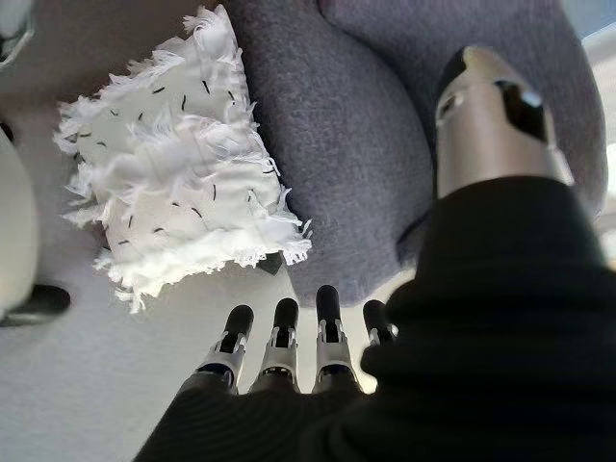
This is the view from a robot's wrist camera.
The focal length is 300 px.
Give the 3D distance separating the spot at (263,133) and the spot at (107,78). I need it in inches. Roughly is fine. Say it as you would aloud.
seventeen inches

Give the 3D distance separating the spot at (236,92) and the spot at (269,57). I need it in inches. Roughly is fine. Say it as you would aloud.
three inches

Give the 3D distance separating the spot at (144,290) and the spot at (352,53). I need it in inches. Roughly is fine. Say it as you would aloud.
twenty-five inches

How far does the camera sit from the spot at (263,133)? I need it in inches. Roughly is fine. Say it as you would aloud.
twenty inches

From the camera's point of view, which is nearer: the spot at (236,92) or the spot at (107,78)?
the spot at (236,92)

Between the spot at (269,57) and the spot at (144,290), what's closest to the camera?
the spot at (269,57)

Work out how far the spot at (247,64) is from the camera's viewpoint. I need it in inches. Roughly is fine. Say it as you would aloud.
nineteen inches

Range to the spot at (352,53)? I need it in inches. Roughly is fine. Say it as you would aloud.
twenty-five inches

